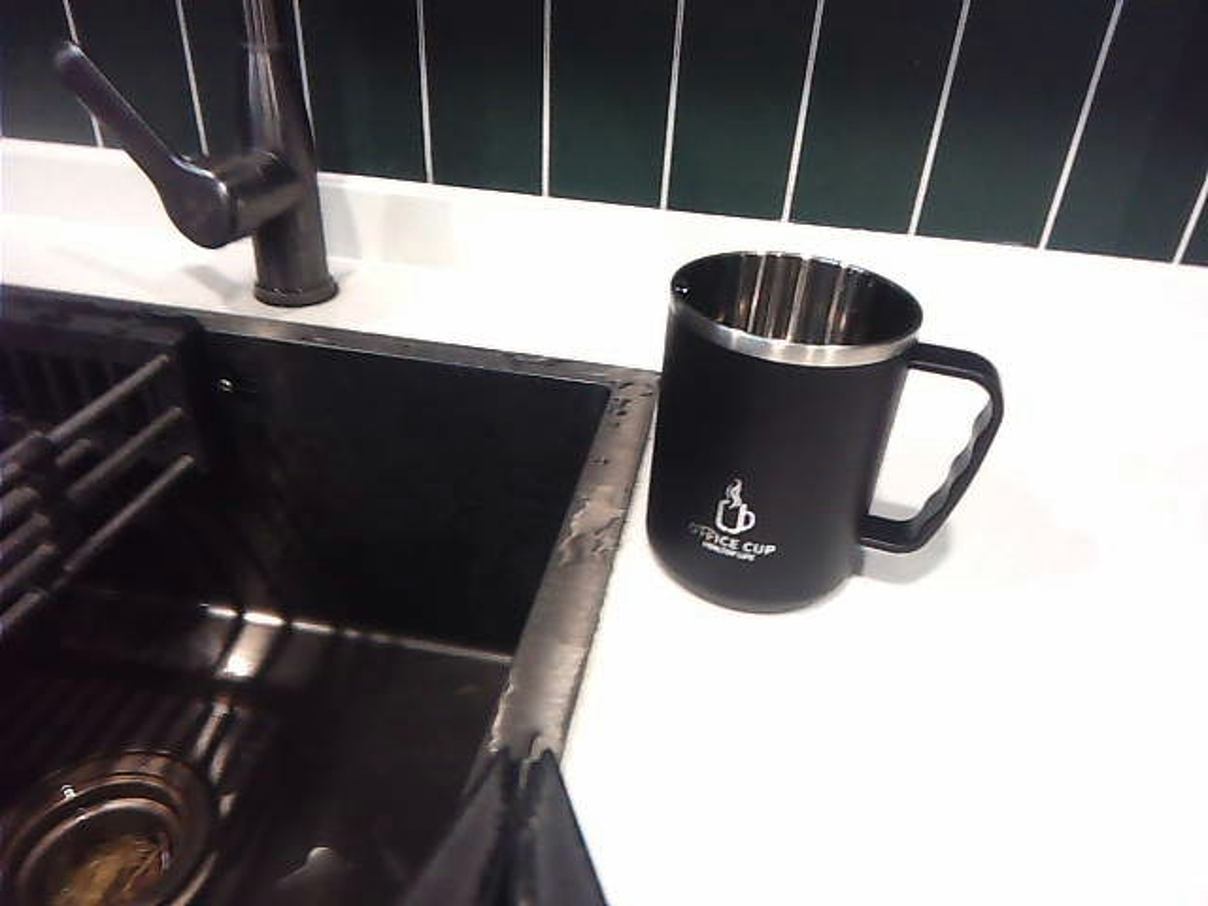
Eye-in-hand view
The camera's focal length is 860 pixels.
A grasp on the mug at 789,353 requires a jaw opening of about 11.1 cm.
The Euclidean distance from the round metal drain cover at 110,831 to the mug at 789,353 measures 43.5 cm.
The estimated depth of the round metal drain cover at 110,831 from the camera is 44.9 cm.
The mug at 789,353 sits 25.6 cm from the camera.
